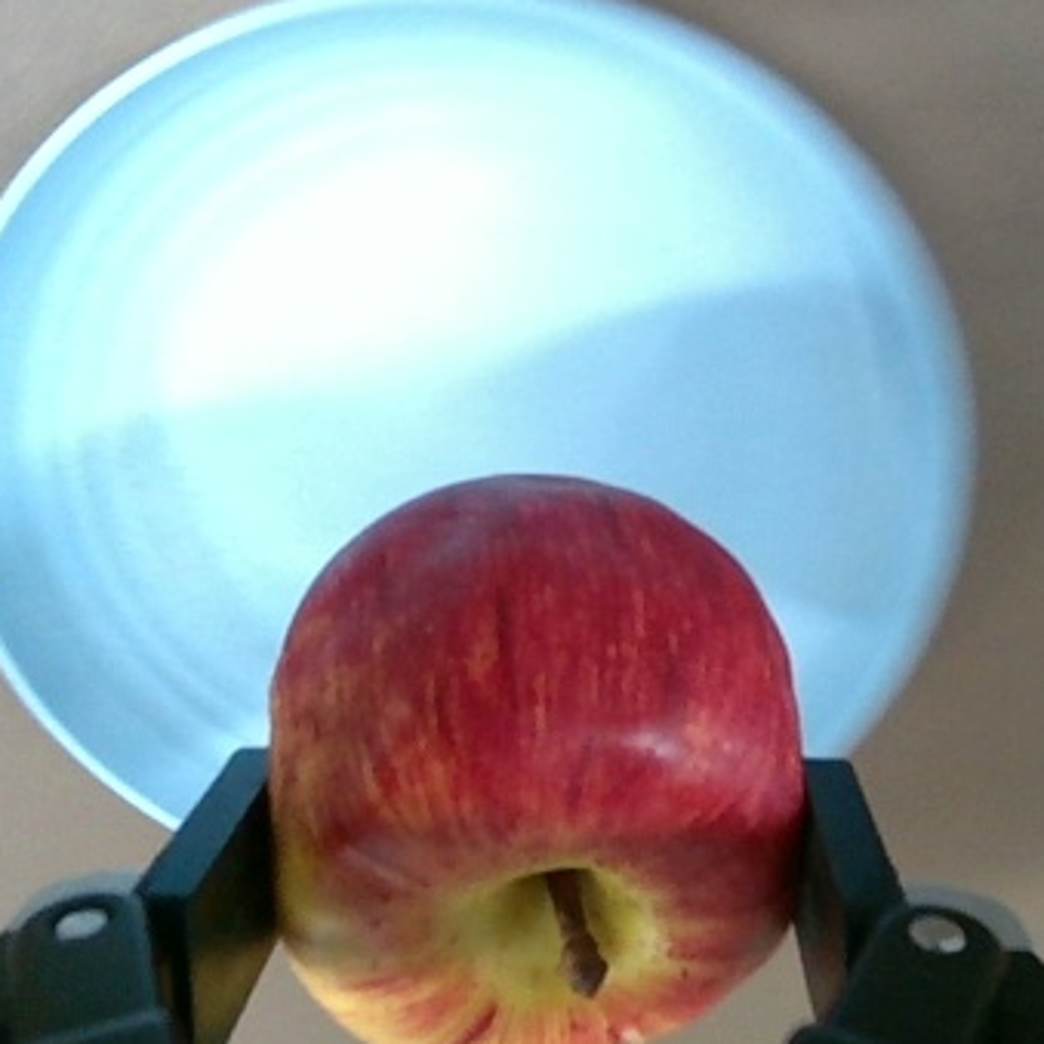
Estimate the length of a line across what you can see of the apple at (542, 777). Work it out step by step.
True size ~ 6.3 cm
Endpoints: (269, 777), (802, 777)
Apparent size = 802 - 269 = 533 px
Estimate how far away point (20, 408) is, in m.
0.234
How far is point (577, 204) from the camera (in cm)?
23.3
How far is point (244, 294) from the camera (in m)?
0.238
